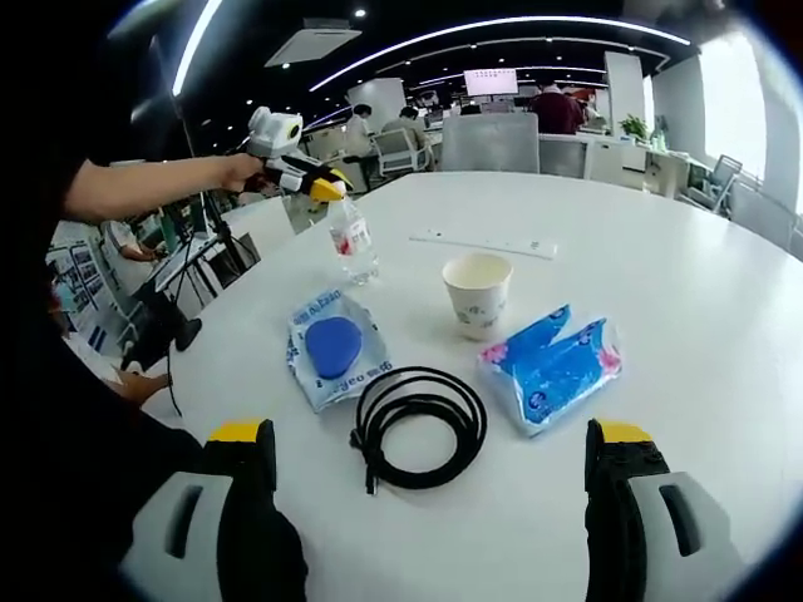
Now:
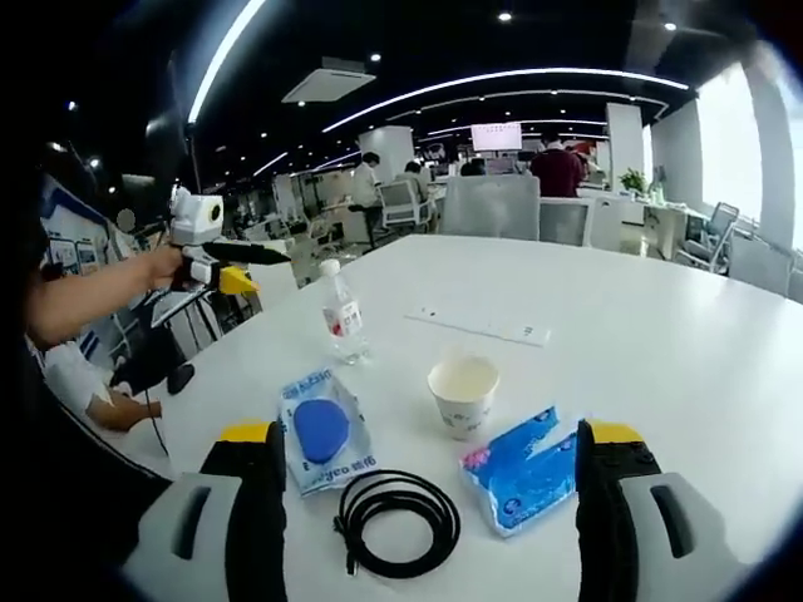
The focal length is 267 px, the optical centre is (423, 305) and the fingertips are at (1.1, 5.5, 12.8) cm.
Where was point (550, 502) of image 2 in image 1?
[575, 395]
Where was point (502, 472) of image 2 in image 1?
[523, 363]
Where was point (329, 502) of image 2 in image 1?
[345, 413]
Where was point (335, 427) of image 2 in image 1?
[348, 341]
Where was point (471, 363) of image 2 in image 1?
[484, 256]
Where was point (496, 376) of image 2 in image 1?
[510, 267]
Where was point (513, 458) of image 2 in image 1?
[533, 351]
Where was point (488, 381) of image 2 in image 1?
[503, 271]
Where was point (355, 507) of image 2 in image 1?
[373, 415]
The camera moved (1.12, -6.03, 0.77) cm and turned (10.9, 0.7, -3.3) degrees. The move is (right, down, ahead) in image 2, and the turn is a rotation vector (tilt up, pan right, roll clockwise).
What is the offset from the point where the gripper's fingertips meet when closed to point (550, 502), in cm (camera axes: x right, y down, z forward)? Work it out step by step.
Match in image 1: (575, 395)
Lens distortion: too large to triangulate
Depth by eye: about 18.5 cm
Right of the camera: about 12.3 cm
Down from the camera: about 19.2 cm
Offset = (right, down, depth) - fingertips = (12.3, 19.2, 18.5) - (1.1, 5.5, 12.8) = (11.2, 13.7, 5.7) cm
Would the fingertips close on that exact spot? no
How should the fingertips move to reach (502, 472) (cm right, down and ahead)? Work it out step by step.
Match in image 1: (523, 363)
Lens distortion: too large to triangulate
Depth by eye: about 21.1 cm
Right of the camera: about 7.5 cm
Down from the camera: about 15.9 cm
Offset = (right, down, depth) - fingertips = (7.5, 15.9, 21.1) - (1.1, 5.5, 12.8) = (6.4, 10.4, 8.3) cm
Would the fingertips close on that exact spot? no
